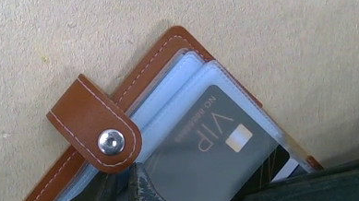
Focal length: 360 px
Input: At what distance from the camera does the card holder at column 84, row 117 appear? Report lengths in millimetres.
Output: 139mm.
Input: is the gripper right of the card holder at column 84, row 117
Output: Yes.
